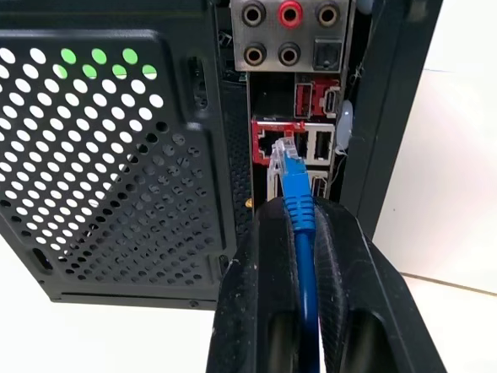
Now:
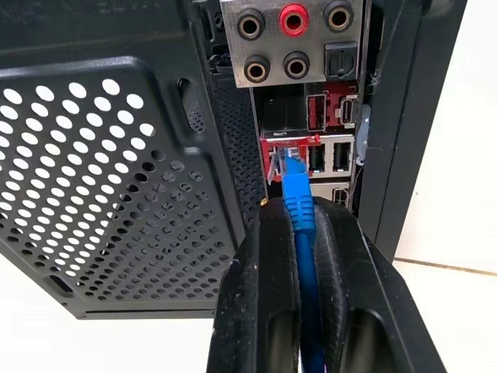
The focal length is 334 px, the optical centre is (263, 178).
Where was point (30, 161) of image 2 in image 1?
[40, 122]
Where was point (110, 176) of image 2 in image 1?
[113, 145]
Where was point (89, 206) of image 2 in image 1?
[88, 174]
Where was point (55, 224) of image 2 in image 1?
[50, 190]
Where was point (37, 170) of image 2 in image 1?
[44, 132]
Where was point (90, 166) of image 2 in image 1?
[96, 133]
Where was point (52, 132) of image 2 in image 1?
[67, 95]
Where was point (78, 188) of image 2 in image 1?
[80, 154]
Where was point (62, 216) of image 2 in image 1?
[58, 183]
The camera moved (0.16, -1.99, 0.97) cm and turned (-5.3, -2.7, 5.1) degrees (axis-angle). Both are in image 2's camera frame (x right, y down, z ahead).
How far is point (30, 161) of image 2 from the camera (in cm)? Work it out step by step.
In image 1: (40, 122)
Lens distortion: small
Without the rotation = (40, 122) rotated by (5.3, 2.7, -5.1) degrees = (53, 111)
Disparity in y = 111 - 161 = -50 px
Pixels from centre = 111 - 178 = -67 px
Depth = (focal length · move down - pixels from centre · move ahead) / disparity = (334 · (-1.99) - (-67) · 0.97) / (-50) = (-664.66 - (-64.99)) / (-50) = -599.67 / (-50) = 12.0 cm
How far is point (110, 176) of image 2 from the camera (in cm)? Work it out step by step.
In image 1: (113, 145)
Lens distortion: small
Without the rotation = (113, 145) rotated by (5.3, 2.7, -5.1) degrees = (126, 127)
Disparity in y = 127 - 176 = -49 px
Pixels from centre = 127 - 178 = -51 px
Depth = (focal length · move down - pixels from centre · move ahead) / disparity = (334 · (-1.99) - (-51) · 0.97) / (-49) = (-664.66 - (-49.47)) / (-49) = -615.19 / (-49) = 12.6 cm
